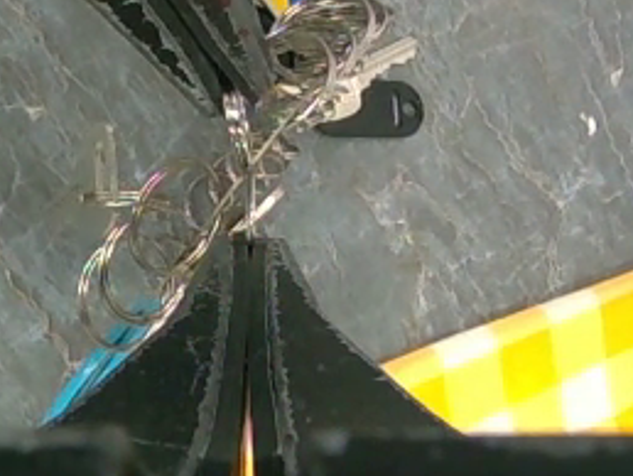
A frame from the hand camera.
Question: Estimate how far from the lens the surface at 246,65 is.
Answer: 5.8 inches.

Question: is the surface at 192,423 further away than 1.7 inches from cam
Return a boolean.
Answer: True

Question: what is distance of the surface at 148,158 to the camera
Answer: 12.6 inches.

Question: Next, the distance between the surface at 114,133 and the surface at 435,261.
Answer: 5.4 inches.

Question: Distance, the surface at 391,295 to the surface at 246,65?
Answer: 9.1 inches.

Question: What distance is the surface at 114,133 from the camera at?
Answer: 12.3 inches.

